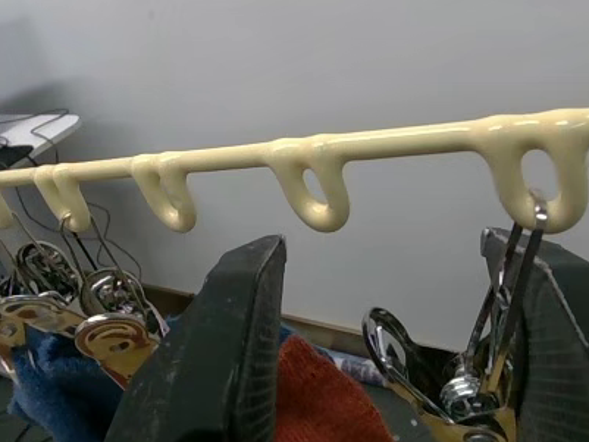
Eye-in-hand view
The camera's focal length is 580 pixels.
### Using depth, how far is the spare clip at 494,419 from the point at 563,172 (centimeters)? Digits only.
4.2

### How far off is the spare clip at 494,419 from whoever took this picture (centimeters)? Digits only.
9.1

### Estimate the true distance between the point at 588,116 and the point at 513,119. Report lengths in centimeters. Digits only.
1.0

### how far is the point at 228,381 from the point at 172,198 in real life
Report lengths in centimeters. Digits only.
4.9

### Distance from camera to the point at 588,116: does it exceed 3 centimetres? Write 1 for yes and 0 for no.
1

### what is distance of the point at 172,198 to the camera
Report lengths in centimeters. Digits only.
10.8

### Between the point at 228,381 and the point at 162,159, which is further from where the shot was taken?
point at 162,159

